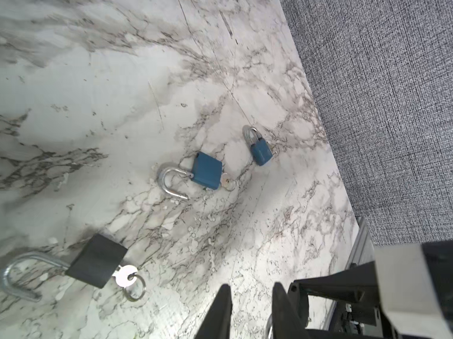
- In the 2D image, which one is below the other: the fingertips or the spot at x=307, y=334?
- The spot at x=307, y=334
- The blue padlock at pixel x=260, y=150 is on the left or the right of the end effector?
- Right
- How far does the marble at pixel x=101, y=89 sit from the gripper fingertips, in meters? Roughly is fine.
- 0.22m
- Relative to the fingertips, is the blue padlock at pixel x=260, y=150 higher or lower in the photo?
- Higher
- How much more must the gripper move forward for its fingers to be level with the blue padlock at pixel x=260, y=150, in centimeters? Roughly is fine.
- 26cm
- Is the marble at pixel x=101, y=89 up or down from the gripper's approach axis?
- Up
